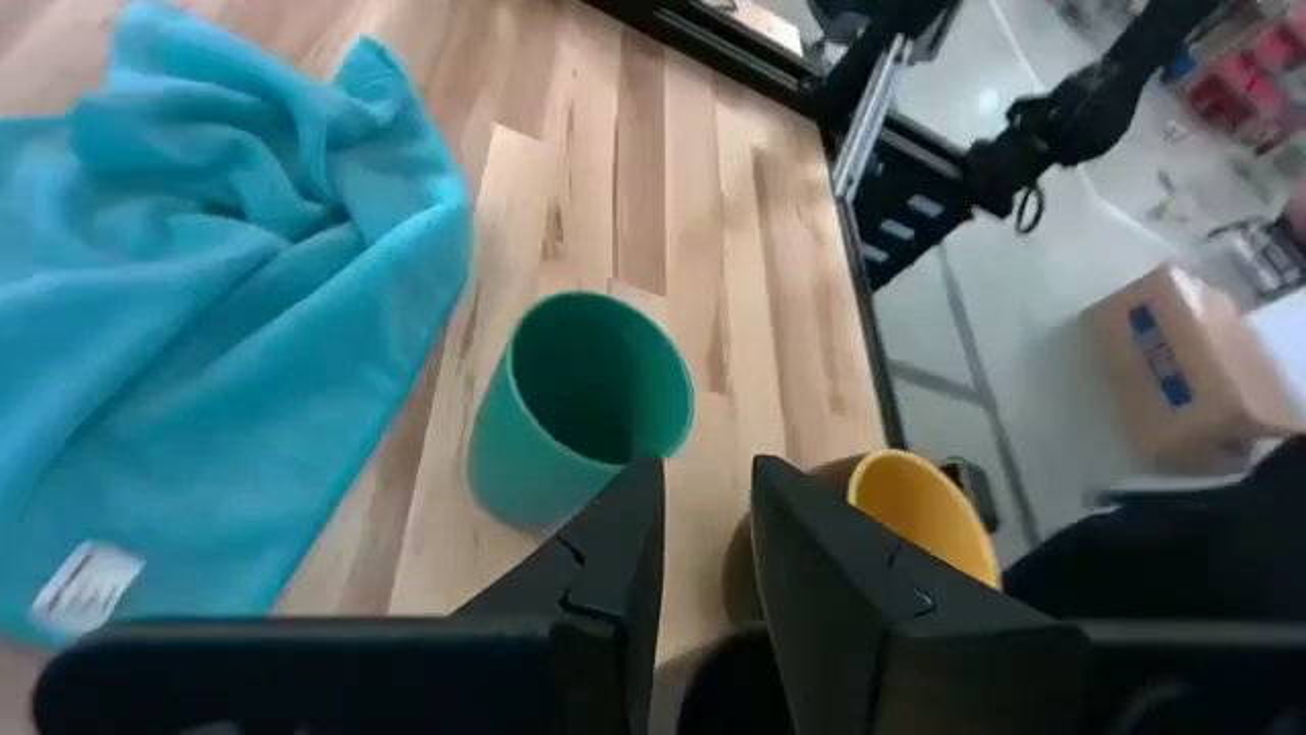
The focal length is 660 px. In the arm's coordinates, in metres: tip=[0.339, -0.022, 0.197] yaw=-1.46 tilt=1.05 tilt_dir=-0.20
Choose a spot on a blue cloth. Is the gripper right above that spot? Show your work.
Blue cloth: pixel (237, 213)
Where the gripper would land: (439, 699)
Offset right in the picture ≈ -0.137 m
Offset up in the picture ≈ 0.195 m
Picture right, in the arm's axes = (cos(yaw), sin(yaw)) = (cos(-1.46), sin(-1.46)) = (0.111, -0.994)
Picture up, in the arm's axes = (-sin(yaw), cos(yaw)) = (0.994, 0.111)
Move = offset right × picture right + offset up × picture up = -0.137 × (0.111, -0.994) + 0.195 × (0.994, 0.111) = (0.179, 0.158) m
Goal = tip + move = (0.339, -0.022) + (0.179, 0.158) = (0.518, 0.136) m
Distance to move = √(0.179² + 0.158²) = 0.239 m
Lined up (within 0.02 m)? 0.239 ≥ 0.02, so no
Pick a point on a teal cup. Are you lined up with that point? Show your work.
Teal cup: pixel (586, 407)
Where the gripper would land: (439, 699)
Offset right in the picture ≈ 0.038 m
Offset up in the picture ≈ 0.125 m
Picture right, in the arm's axes = (cos(yaw), sin(yaw)) = (cos(-1.46), sin(-1.46)) = (0.111, -0.994)
Picture up, in the arm's axes = (-sin(yaw), cos(yaw)) = (0.994, 0.111)
Move = offset right × picture right + offset up × picture up = 0.038 × (0.111, -0.994) + 0.125 × (0.994, 0.111) = (0.128, -0.024) m
Goal = tip + move = (0.339, -0.022) + (0.128, -0.024) = (0.467, -0.046) m
Distance to move = √(0.128² + (-0.024)²) = 0.130 m
Lined up (within 0.02 m)? 0.130 ≥ 0.02, so no
